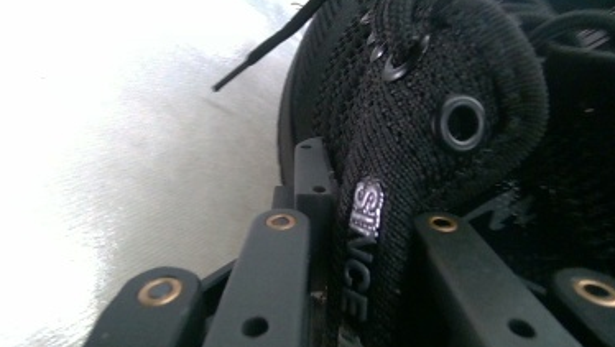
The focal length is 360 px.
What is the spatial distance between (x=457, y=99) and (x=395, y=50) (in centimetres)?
1.8

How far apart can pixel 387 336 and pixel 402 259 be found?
1.7 cm

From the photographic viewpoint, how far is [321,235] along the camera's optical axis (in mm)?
85

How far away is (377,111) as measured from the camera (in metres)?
0.081

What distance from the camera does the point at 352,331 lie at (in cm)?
7.8

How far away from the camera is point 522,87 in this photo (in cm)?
7.6

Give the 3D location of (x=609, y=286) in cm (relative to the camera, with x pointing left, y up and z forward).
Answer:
(-5.2, -1.9, 5.9)

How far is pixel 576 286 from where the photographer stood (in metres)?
0.059

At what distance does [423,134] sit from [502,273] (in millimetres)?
33

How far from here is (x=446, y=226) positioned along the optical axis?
3.08 inches

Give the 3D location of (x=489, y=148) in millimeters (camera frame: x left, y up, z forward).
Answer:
(-41, 6, 80)

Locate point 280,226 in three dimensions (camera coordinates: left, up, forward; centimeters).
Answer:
(0.6, -1.1, 7.6)

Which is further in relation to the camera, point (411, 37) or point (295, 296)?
point (411, 37)

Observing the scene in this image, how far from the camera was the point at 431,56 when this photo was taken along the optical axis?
0.079 meters

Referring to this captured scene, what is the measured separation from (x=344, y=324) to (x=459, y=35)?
69 mm

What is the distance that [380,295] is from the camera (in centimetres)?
7.5

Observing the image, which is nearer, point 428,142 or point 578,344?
point 578,344

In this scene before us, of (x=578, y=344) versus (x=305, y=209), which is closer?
(x=578, y=344)

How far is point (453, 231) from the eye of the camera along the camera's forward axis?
7.5cm

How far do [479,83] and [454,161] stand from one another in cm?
1.8

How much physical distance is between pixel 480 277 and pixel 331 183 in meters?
0.040
